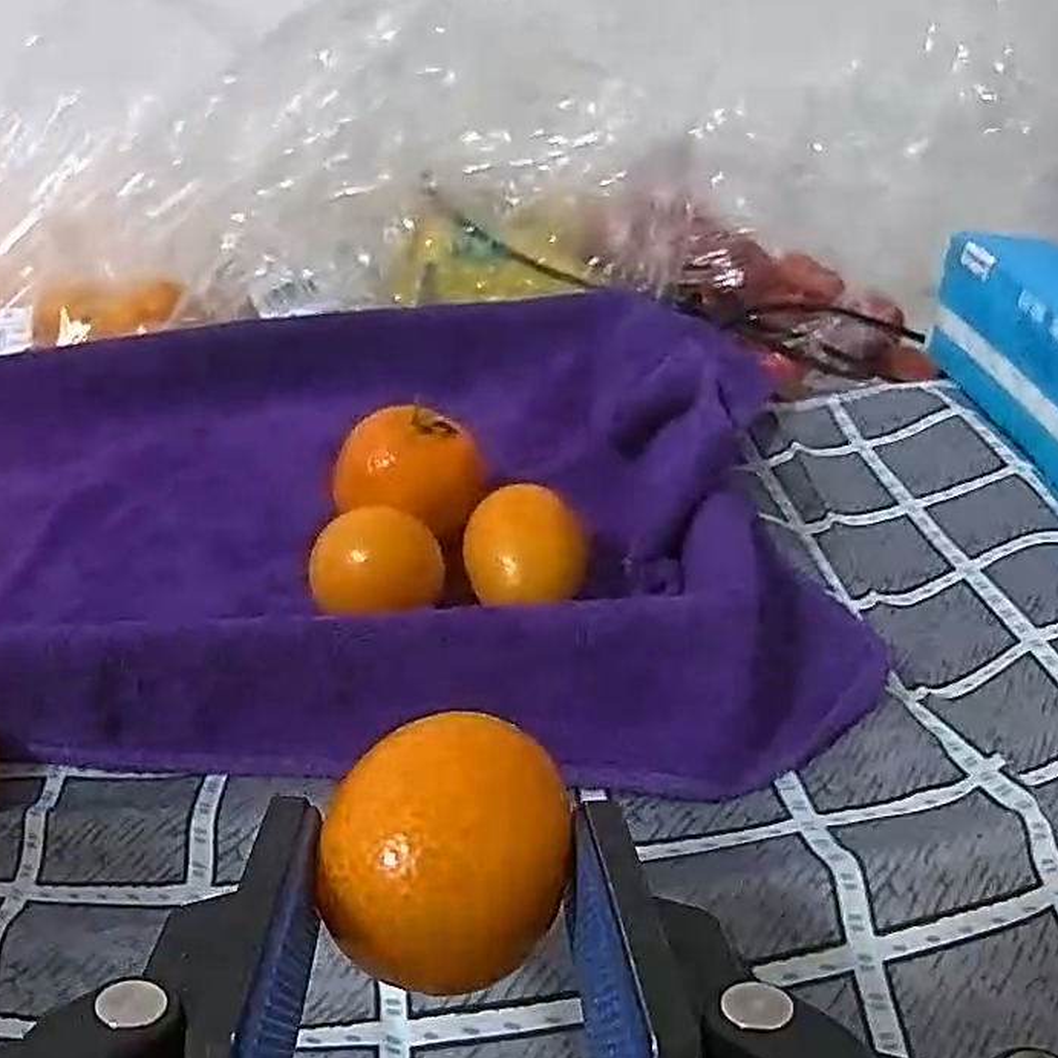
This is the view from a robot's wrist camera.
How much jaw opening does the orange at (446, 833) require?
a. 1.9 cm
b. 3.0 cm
b. 3.0 cm
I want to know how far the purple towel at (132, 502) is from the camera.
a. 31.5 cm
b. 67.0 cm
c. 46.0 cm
a. 31.5 cm
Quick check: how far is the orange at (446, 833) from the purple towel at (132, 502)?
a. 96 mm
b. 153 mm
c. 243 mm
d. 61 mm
c. 243 mm
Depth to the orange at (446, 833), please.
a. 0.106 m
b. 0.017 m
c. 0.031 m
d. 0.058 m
a. 0.106 m
